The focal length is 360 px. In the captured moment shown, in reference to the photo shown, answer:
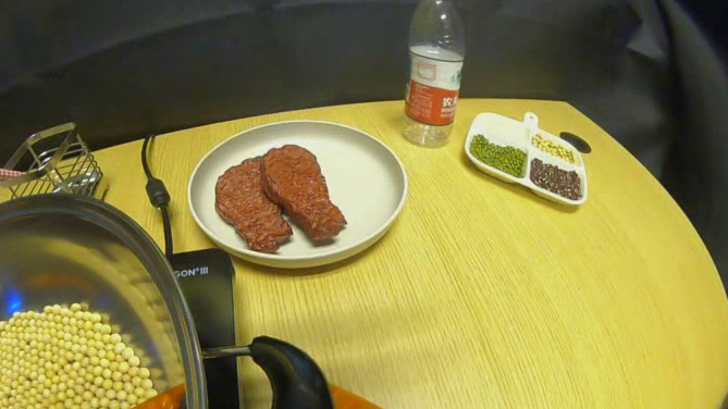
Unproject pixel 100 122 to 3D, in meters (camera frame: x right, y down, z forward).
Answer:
(-0.331, -0.139, 0.352)

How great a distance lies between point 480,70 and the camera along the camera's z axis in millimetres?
517

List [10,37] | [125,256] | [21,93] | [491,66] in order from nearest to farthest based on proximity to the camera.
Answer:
[125,256] → [10,37] → [21,93] → [491,66]

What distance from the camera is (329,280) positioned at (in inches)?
10.83

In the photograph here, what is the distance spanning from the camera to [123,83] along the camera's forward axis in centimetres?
33.6

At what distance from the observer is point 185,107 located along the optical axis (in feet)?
1.33

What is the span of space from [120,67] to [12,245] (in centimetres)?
30.1

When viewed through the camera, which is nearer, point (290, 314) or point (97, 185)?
point (290, 314)

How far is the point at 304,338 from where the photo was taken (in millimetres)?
234

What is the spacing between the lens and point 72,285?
151mm

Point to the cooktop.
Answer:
(211, 302)

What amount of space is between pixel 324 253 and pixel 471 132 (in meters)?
0.29

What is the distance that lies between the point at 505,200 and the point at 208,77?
0.39 metres

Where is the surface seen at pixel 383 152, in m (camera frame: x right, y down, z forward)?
(0.023, -0.062, 0.368)

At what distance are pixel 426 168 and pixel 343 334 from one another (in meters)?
0.23

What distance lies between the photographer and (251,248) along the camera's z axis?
0.888 ft

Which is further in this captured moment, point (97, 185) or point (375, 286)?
point (97, 185)

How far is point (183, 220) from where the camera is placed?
11.84 inches
